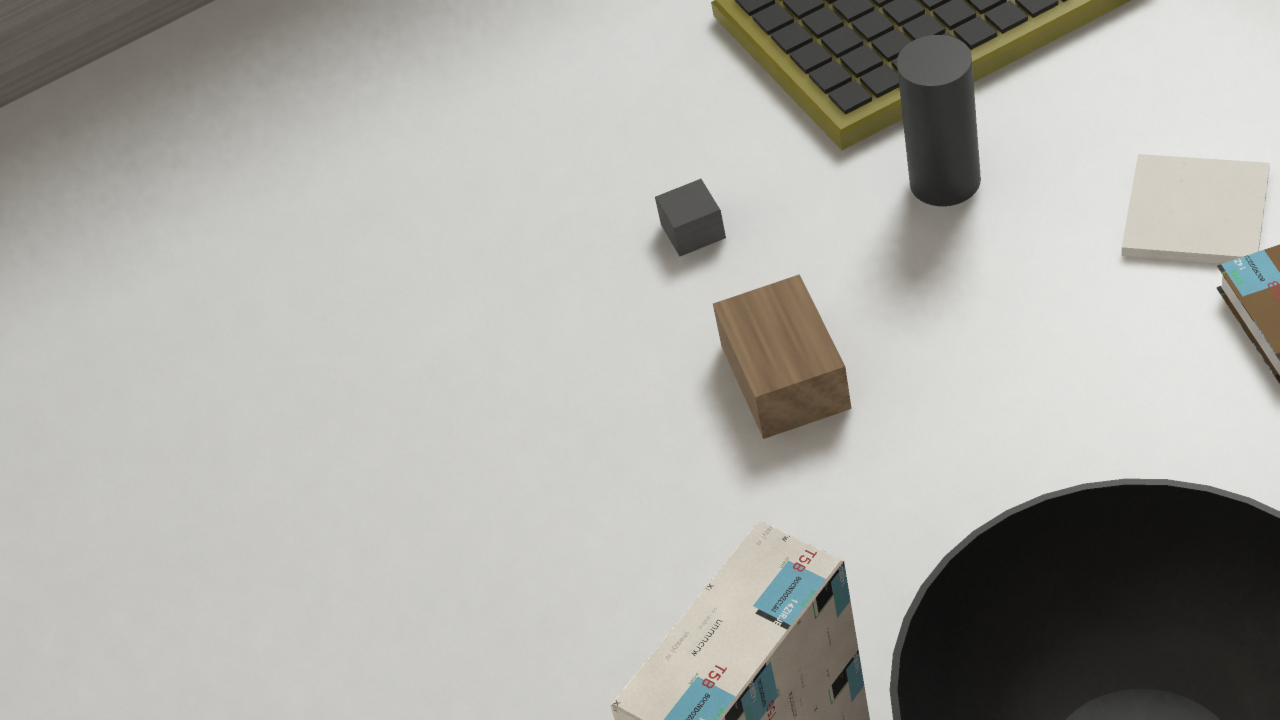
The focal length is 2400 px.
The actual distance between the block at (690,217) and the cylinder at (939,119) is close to 130 millimeters.
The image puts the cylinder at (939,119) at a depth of 1132 millimeters.
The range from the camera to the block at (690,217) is 1171 millimeters.
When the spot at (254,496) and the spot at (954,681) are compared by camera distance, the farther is the spot at (254,496).
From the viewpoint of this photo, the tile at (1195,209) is 1141 millimeters away.
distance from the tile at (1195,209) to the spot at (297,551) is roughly 452 millimeters
